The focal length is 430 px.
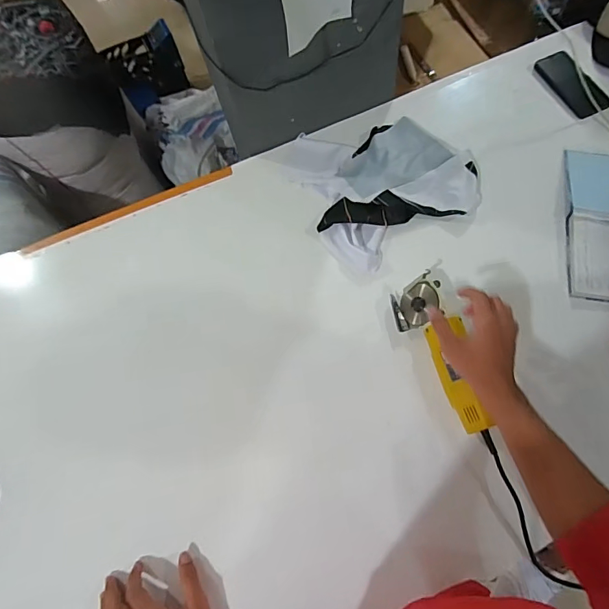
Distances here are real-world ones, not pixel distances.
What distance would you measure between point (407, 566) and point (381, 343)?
0.311m

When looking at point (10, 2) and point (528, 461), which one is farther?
point (10, 2)

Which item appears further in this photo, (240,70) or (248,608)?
(240,70)

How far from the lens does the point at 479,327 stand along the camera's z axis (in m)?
0.524

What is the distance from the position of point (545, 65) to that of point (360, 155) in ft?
1.494

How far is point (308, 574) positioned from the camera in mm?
607

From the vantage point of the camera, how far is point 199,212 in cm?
81.6

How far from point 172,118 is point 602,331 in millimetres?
1390

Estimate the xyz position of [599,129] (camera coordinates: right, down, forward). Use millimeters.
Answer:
(589, -347, 780)

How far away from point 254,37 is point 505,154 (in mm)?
504

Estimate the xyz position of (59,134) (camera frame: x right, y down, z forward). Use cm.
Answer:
(-63.4, -45.3, 120.2)

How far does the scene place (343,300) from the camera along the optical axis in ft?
2.373

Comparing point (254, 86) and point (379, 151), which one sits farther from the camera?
point (379, 151)

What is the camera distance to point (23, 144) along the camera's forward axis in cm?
117.6

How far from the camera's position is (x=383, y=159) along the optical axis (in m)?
0.780

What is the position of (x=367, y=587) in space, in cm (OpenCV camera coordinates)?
(9.0, 37.7, 58.0)

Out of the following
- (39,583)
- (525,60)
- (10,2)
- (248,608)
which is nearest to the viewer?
(248,608)

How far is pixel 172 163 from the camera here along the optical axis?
1529 mm

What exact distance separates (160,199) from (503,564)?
81.0 cm

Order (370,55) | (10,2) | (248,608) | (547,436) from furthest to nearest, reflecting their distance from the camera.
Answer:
(10,2) → (370,55) → (248,608) → (547,436)

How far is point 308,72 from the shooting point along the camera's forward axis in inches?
29.08

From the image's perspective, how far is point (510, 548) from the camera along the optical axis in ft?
1.826

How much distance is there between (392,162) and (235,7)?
34.5 centimetres
